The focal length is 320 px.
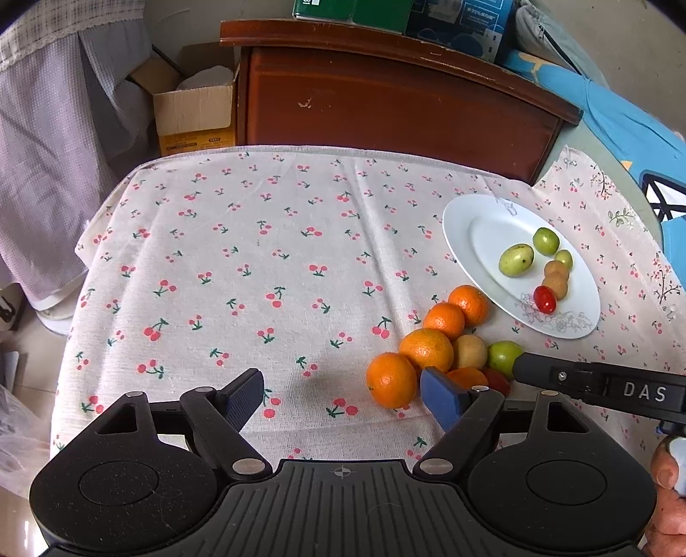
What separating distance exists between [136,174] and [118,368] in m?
0.25

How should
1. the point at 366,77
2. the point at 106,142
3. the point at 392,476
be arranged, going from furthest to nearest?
the point at 106,142
the point at 366,77
the point at 392,476

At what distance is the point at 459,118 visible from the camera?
341 mm

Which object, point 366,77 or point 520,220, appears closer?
point 366,77

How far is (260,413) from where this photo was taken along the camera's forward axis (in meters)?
0.17

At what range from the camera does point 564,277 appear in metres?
0.26

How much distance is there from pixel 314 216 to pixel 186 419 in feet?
0.76

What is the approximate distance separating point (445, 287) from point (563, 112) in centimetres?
34.9

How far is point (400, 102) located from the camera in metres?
0.32

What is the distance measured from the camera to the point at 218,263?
231mm

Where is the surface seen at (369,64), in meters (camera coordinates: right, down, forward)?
(0.029, -0.246, 0.273)

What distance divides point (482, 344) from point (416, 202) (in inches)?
7.48

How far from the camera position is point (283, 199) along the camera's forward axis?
29.7 cm

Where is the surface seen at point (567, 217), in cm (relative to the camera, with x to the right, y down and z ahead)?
(33.7, -11.8, 38.4)

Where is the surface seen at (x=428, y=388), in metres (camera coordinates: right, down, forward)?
(0.037, 0.039, 0.129)

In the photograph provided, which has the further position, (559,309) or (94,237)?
(94,237)

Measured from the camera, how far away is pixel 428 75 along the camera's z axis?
0.947 feet

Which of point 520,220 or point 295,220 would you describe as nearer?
point 295,220

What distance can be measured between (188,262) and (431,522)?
23.6 cm

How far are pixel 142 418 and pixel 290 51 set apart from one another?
0.33m

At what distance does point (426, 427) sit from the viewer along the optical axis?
176 mm

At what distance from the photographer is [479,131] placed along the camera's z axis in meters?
0.36

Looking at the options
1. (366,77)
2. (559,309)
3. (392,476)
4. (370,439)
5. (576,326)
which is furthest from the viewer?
(366,77)
